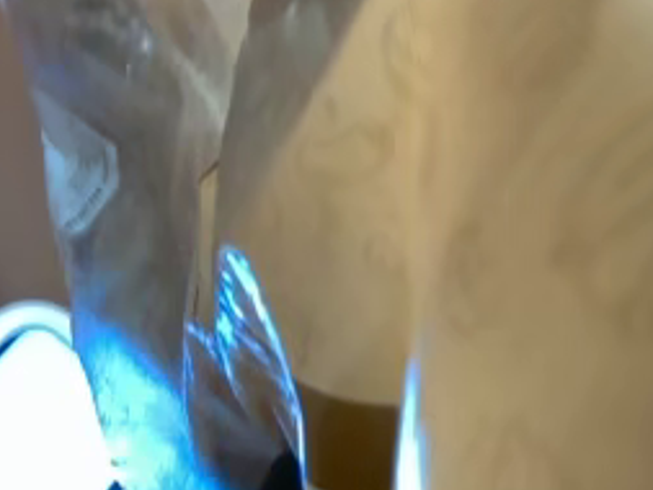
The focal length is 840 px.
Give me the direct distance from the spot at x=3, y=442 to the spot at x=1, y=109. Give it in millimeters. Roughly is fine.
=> 178 mm
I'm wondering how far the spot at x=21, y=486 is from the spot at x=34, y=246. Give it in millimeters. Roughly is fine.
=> 159 mm
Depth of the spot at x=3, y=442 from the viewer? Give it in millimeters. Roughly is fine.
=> 315 mm
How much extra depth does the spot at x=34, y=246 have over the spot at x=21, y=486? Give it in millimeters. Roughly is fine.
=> 128 mm
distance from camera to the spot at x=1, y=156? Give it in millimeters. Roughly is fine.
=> 428 mm
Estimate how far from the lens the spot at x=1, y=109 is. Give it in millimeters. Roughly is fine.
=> 419 mm
